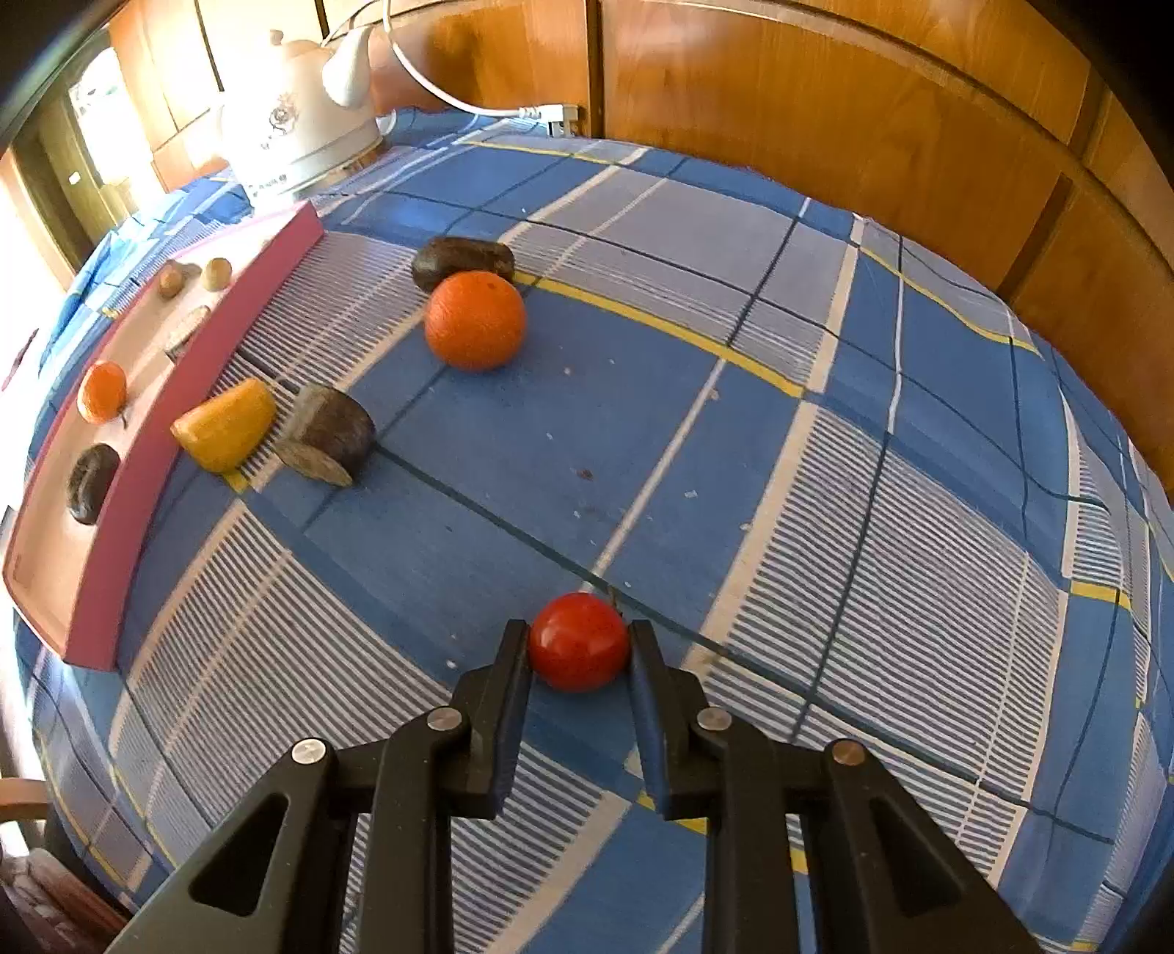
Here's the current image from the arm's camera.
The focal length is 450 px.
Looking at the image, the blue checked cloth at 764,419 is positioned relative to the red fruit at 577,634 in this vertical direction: up.
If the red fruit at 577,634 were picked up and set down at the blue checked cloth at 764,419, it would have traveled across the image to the right.
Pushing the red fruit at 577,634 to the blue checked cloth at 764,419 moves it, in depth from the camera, farther
